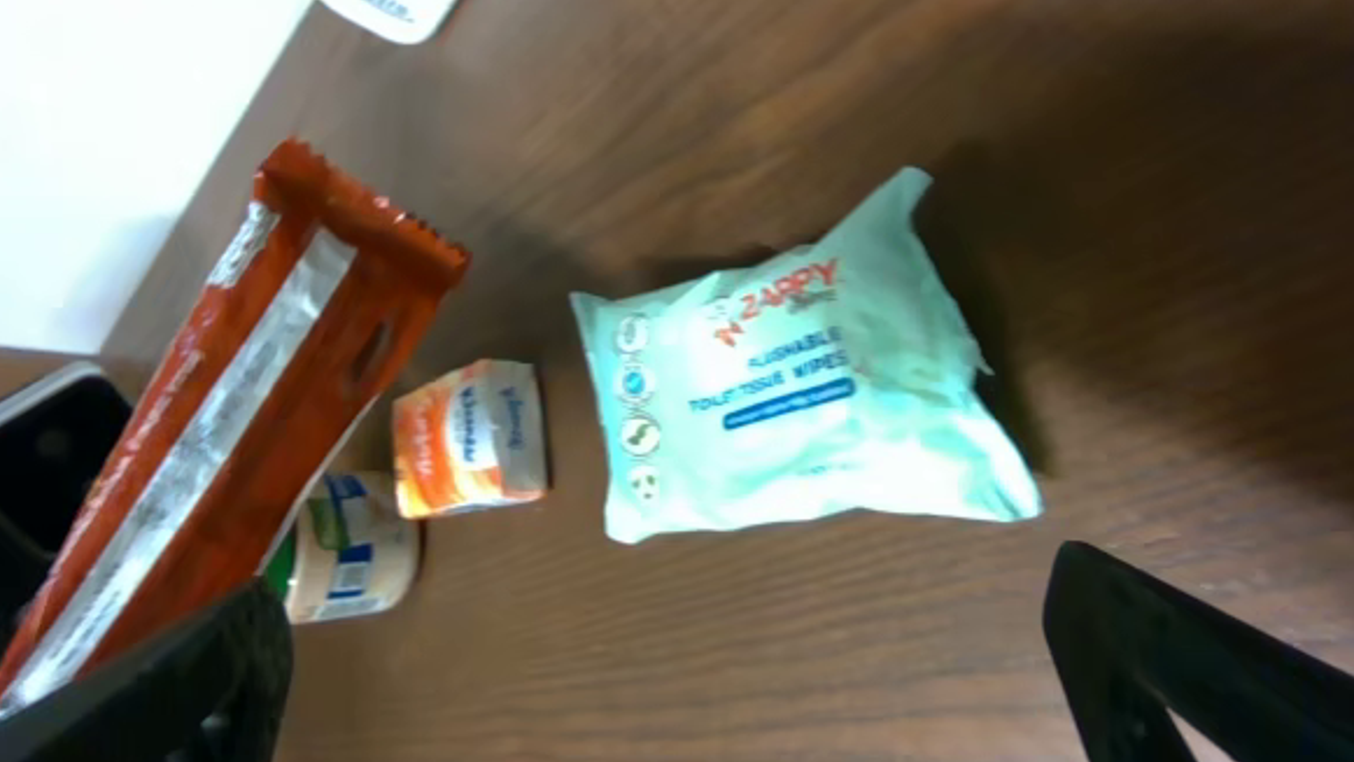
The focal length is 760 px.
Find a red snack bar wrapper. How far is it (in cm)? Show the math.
Pixel: (336, 273)
Opposite edges: (114, 448), (268, 549)
Apparent size = sqrt((268 - 114)**2 + (549 - 448)**2) = 184 px
True size ~ 3.4 cm
Depth = focal length * true size / apparent size = 760 * 3.4 / 184 = 14.0 cm
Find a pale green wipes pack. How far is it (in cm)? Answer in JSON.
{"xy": [791, 411], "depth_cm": 18.8}
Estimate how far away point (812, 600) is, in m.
0.208
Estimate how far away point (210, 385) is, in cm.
14.3
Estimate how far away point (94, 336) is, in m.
0.851
